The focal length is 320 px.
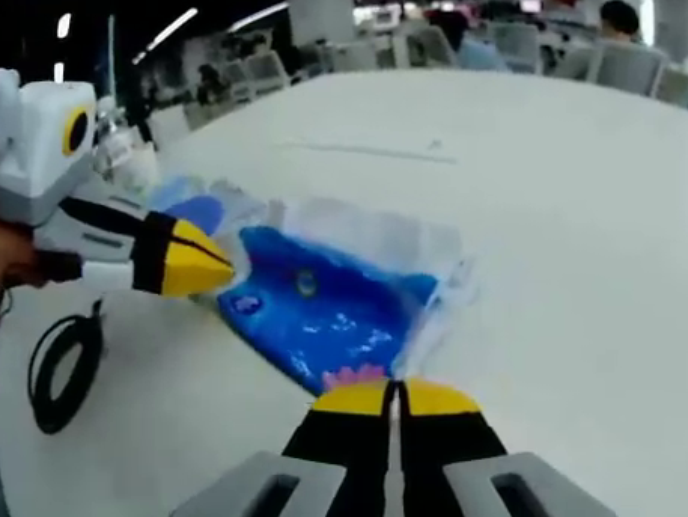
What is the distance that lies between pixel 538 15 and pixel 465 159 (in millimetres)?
5680

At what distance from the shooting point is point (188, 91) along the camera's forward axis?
16.657 ft

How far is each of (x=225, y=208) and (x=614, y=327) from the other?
329 millimetres

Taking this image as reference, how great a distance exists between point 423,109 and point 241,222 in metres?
0.35

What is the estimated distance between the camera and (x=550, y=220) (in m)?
0.20

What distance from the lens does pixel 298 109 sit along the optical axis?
0.63 metres

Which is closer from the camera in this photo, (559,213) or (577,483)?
(577,483)

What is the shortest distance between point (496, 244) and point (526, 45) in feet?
9.53

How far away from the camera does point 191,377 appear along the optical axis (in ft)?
0.55

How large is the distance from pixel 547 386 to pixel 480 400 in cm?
3.2

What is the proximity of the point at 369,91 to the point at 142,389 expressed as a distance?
68.4 cm

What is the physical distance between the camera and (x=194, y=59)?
4.81 m

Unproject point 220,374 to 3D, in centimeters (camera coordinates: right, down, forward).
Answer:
(-7.2, 6.6, 16.6)

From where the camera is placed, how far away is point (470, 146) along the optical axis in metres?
0.32

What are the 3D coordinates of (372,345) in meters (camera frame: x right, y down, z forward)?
(0.013, 0.042, 0.147)

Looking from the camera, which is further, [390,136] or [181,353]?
[390,136]

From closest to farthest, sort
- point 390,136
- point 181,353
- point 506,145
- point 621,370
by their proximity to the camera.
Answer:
point 621,370
point 181,353
point 506,145
point 390,136

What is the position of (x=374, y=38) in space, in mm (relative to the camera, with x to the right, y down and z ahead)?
(261, -2478, 2981)

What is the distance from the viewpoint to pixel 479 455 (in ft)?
0.20

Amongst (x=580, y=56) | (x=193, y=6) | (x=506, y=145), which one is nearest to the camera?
(x=506, y=145)

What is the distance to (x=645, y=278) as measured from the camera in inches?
5.30

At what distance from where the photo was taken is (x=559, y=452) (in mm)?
92

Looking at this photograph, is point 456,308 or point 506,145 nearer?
point 456,308
